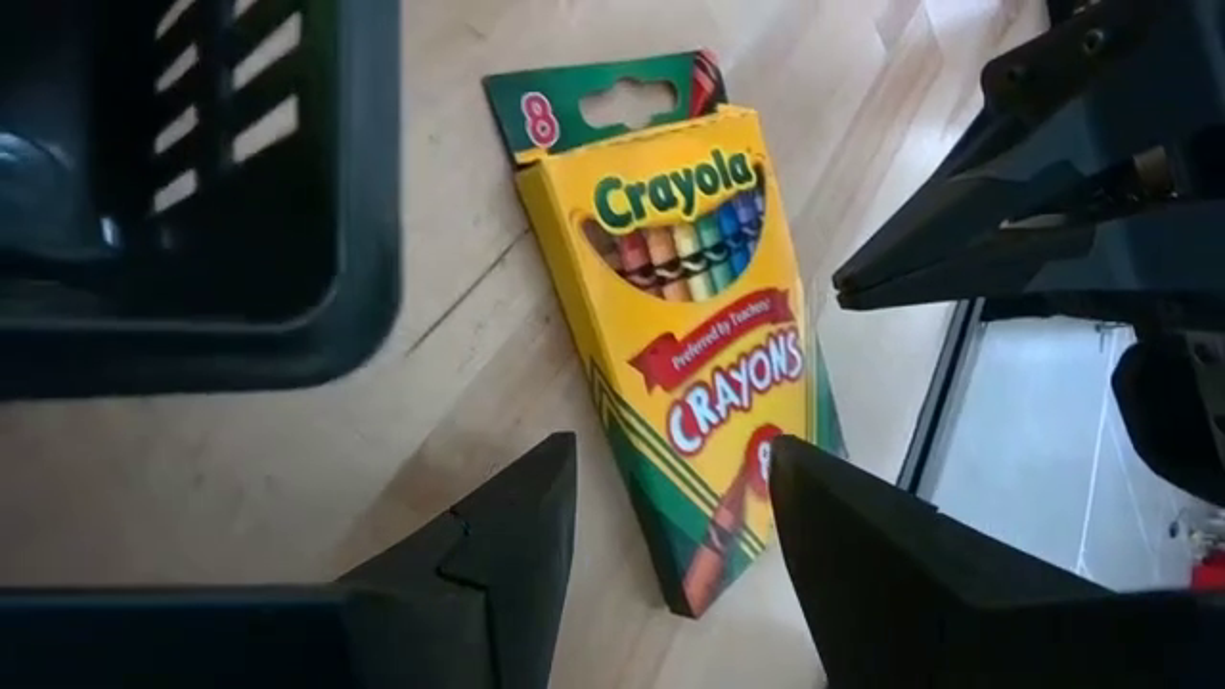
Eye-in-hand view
Operator: Tell me the distance from the viewpoint to the Crayola crayon box. [mm]
Robot: 127 mm.
Operator: longest dimension the Crayola crayon box
[mm]
Robot: 113 mm.
